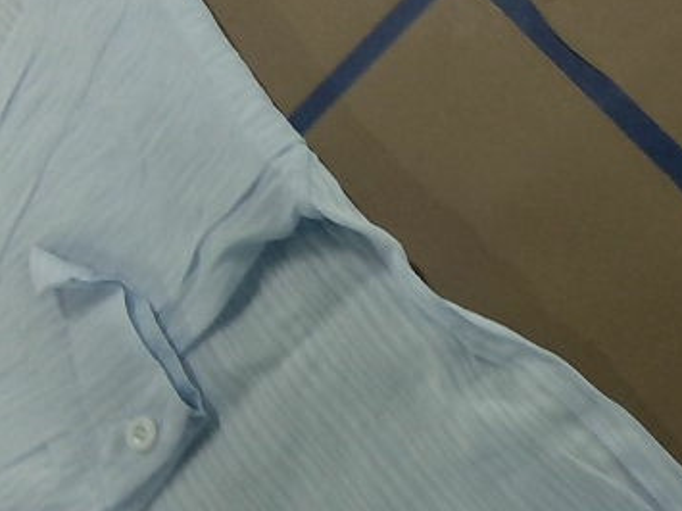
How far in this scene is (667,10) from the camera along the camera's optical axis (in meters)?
0.295

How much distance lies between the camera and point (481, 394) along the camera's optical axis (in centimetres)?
30.4

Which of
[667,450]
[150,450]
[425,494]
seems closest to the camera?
[667,450]

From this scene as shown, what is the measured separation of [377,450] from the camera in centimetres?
31.8

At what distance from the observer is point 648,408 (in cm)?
28.4

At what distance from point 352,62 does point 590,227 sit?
112 mm

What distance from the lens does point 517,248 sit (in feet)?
1.006

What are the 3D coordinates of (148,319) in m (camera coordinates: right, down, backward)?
(-0.075, 0.025, -0.359)

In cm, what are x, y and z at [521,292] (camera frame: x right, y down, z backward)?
(6.3, 1.3, -30.4)

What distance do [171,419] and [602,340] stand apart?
0.166m

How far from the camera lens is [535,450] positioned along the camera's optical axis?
0.295 meters

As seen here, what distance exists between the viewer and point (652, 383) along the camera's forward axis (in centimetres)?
28.4

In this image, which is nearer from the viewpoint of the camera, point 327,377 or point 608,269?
point 608,269

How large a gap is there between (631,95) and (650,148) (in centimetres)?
2.0

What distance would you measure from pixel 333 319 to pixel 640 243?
11.3 cm

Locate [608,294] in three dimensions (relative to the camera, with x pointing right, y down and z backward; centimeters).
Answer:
(9.0, 1.3, -29.3)

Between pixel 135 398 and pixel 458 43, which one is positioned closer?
pixel 458 43

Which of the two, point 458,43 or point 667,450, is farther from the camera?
point 458,43

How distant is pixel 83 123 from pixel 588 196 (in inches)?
8.36

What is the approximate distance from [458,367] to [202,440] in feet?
0.343

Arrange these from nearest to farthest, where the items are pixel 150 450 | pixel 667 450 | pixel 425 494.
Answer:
pixel 667 450 → pixel 425 494 → pixel 150 450

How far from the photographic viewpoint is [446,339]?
0.310 metres

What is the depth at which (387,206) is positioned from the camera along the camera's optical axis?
0.327 metres
